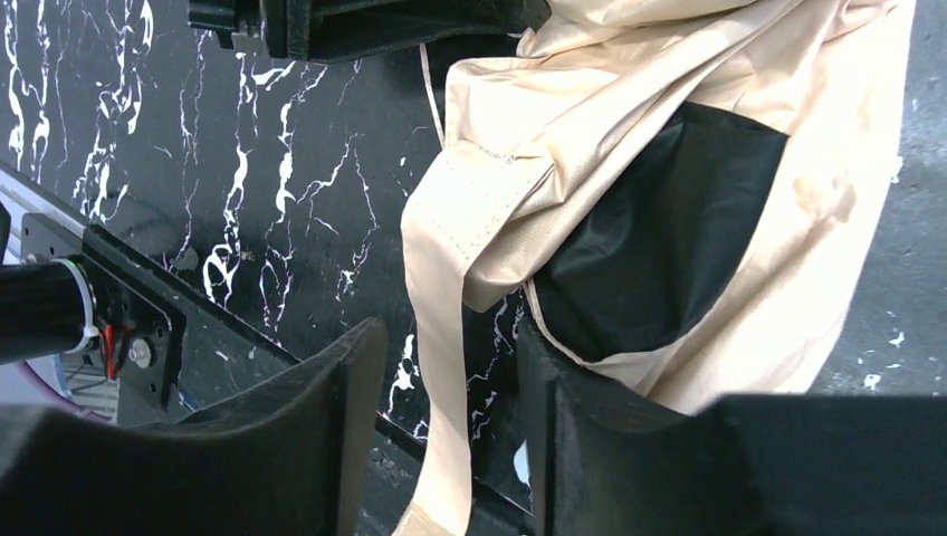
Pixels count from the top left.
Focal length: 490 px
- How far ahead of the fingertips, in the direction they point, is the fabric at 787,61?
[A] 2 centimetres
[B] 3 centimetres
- B
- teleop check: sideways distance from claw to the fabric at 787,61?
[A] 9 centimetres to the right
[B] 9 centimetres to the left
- A
